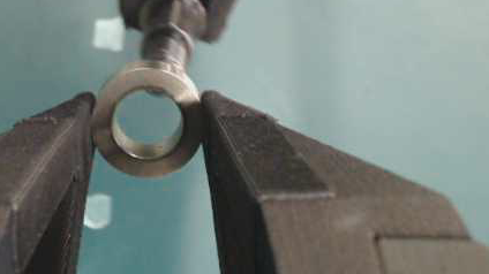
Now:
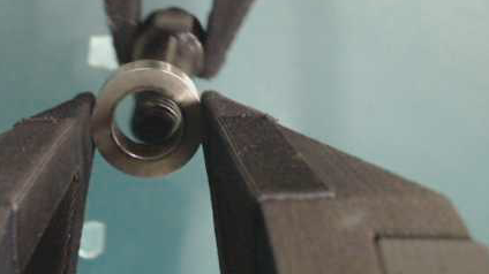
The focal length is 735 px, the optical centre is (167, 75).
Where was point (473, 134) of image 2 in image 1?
[465, 115]
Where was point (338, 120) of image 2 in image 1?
[335, 100]
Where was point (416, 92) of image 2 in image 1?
[410, 75]
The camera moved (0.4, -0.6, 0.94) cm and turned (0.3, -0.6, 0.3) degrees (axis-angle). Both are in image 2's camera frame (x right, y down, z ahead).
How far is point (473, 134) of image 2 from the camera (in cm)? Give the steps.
In image 1: (465, 115)
Lens distortion: small
With the camera's turn undone = (465, 115) rotated by (-0.3, 0.6, -0.3) degrees = (474, 117)
Shift in y = 117 - 134 = -17 px
Pixels from centre = 117 - 75 = 42 px
Depth = (focal length * move down - pixels from centre * move ahead) / shift = (735 * (-0.6) - 42 * 0.94) / (-17) = (-441 - 39.48) / (-17) = -480.48 / (-17) = 28.3 cm
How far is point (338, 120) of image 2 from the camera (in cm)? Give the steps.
In image 1: (335, 100)
Lens distortion: small
With the camera's turn undone = (335, 100) rotated by (-0.3, 0.6, -0.3) degrees = (343, 103)
Shift in y = 103 - 120 = -17 px
Pixels from centre = 103 - 75 = 28 px
Depth = (focal length * move down - pixels from centre * move ahead) / shift = (735 * (-0.6) - 28 * 0.94) / (-17) = (-441 - 26.32) / (-17) = -467.32 / (-17) = 27.5 cm
